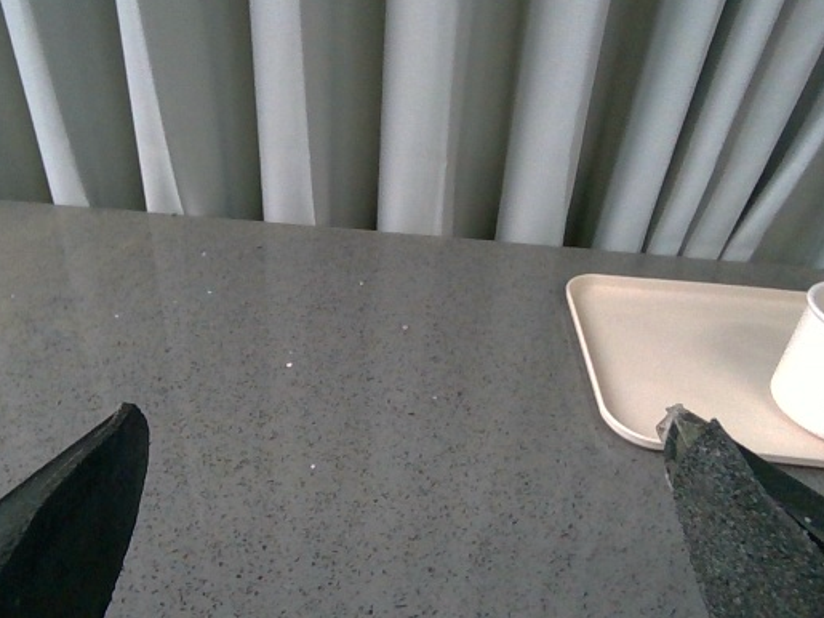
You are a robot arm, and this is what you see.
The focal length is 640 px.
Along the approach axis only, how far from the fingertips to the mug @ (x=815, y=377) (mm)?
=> Around 245 mm.
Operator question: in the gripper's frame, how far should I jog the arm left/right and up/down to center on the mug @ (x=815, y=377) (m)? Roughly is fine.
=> 0.29 m right, then 0.18 m down.
